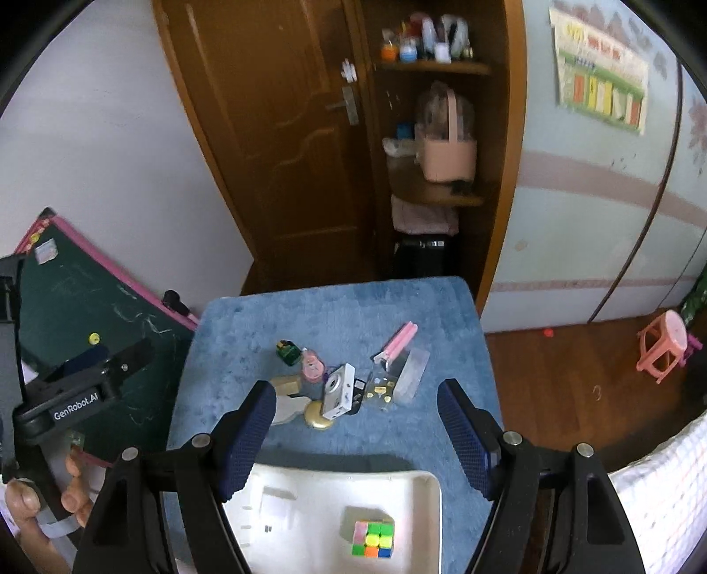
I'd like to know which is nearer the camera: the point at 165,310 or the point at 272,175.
The point at 165,310 is closer to the camera.
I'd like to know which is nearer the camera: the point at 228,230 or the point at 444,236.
The point at 444,236 is closer to the camera.
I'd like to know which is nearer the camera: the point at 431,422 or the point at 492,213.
The point at 431,422 is closer to the camera.
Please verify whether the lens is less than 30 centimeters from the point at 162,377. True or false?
False
